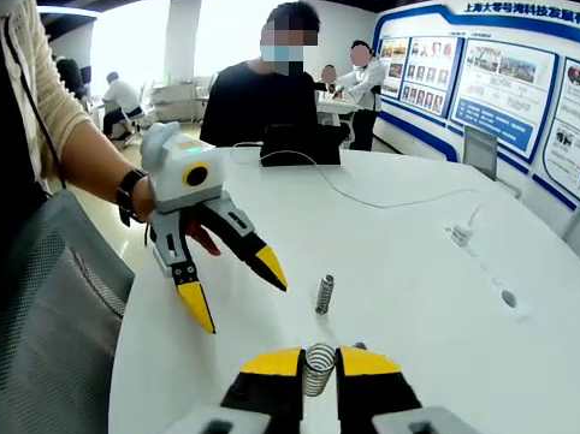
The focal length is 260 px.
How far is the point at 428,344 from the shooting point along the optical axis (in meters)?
0.250

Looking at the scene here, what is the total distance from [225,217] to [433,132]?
3083 millimetres

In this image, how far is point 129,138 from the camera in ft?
11.253

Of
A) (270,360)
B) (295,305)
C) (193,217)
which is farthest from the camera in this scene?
(295,305)

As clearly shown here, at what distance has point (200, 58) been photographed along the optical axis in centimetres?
355.0

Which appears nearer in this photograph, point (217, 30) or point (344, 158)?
point (344, 158)

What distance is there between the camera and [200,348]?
24.0 cm

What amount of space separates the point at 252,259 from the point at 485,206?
0.721m

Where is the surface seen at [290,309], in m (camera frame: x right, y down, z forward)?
(-0.001, 0.113, 0.297)

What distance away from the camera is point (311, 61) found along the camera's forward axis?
151.72 inches

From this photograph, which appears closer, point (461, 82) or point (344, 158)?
point (344, 158)

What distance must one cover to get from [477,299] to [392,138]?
11.990ft

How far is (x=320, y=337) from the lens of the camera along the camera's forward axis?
26.5 centimetres

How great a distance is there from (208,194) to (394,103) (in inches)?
152.52

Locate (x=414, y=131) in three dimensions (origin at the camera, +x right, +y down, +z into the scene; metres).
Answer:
(1.622, -1.166, 2.954)

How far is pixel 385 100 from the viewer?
3569 mm

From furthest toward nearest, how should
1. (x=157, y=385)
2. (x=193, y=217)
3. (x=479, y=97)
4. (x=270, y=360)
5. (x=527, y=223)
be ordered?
(x=479, y=97) → (x=527, y=223) → (x=193, y=217) → (x=157, y=385) → (x=270, y=360)

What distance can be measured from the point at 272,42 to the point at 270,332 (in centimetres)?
84.9

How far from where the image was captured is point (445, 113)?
7.601 ft

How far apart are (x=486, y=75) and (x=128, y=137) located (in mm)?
4859

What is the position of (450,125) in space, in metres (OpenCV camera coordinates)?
(1.738, -1.049, 2.272)

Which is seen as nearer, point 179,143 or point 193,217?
point 179,143

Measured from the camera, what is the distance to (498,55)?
4.565ft
